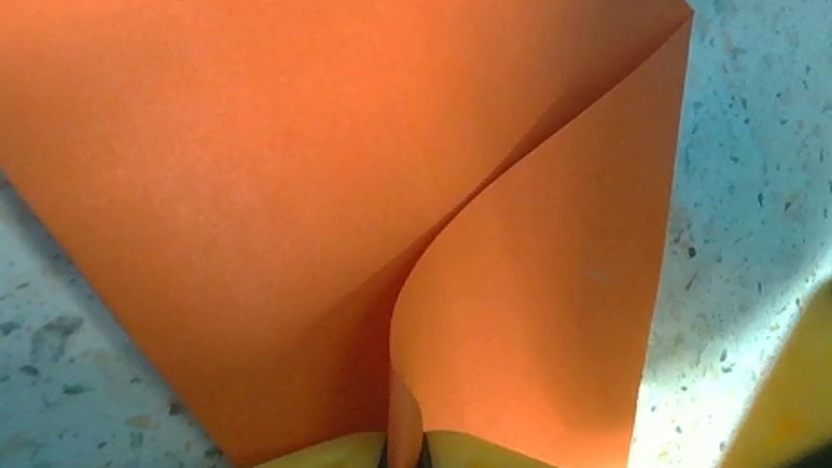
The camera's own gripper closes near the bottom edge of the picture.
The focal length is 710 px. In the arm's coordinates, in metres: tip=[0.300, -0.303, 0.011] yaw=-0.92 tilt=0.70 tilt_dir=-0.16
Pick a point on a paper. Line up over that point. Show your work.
Paper: at (268, 98)
Where the gripper would land: (403, 463)
Gap right in the image ≈ -0.019 m
Gap up in the image ≈ 0.047 m
Image right, in the arm's axes = (cos(yaw), sin(yaw)) = (cos(-0.92), sin(-0.92)) = (0.606, -0.796)
Image up, in the arm's axes = (-sin(yaw), cos(yaw)) = (0.796, 0.606)
Move = gap right * image right + gap up * image up = -0.019 * (0.606, -0.796) + 0.047 * (0.796, 0.606) = (0.026, 0.044) m
Target = tip + move = (0.300, -0.303) + (0.026, 0.044) = (0.326, -0.259) m
Length of the move = sqrt(0.026^2 + 0.044^2) = 0.051 m
Already lined up (within 0.02 m)? 0.051 >= 0.02, so no
